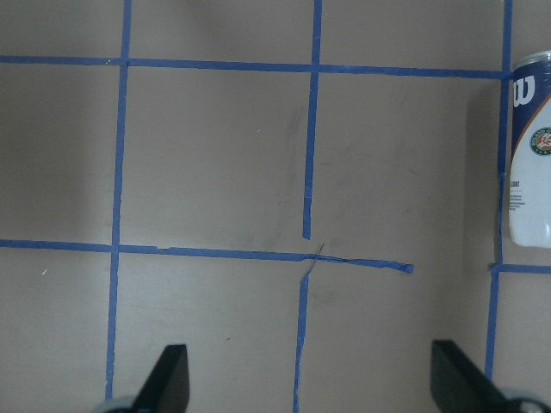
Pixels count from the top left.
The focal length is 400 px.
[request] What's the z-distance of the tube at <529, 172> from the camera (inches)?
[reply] 17.3 in
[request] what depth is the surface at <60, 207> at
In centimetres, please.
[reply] 51.3 cm
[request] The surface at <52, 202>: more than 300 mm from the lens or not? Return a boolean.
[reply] true
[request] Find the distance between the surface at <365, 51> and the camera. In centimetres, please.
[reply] 49.7 cm
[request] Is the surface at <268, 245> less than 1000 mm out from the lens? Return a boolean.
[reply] true
